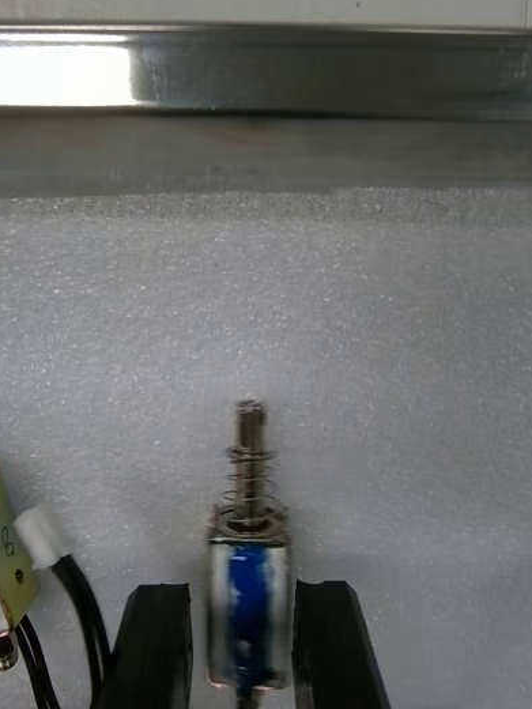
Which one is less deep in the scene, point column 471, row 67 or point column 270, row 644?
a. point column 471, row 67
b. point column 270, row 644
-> a
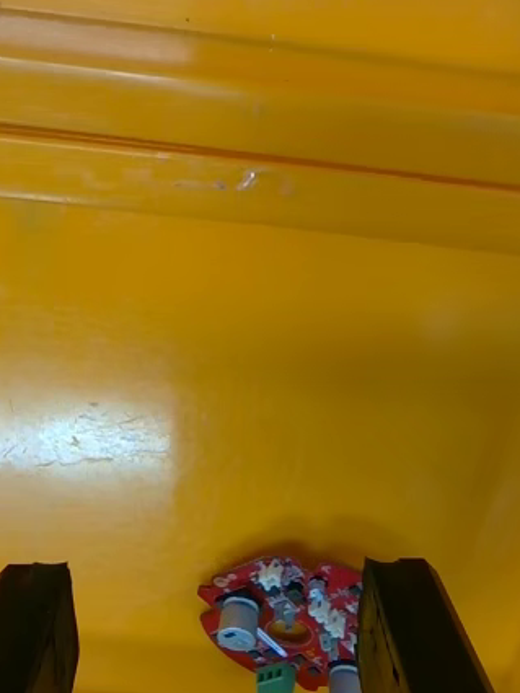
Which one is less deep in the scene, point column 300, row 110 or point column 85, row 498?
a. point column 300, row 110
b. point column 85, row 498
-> a
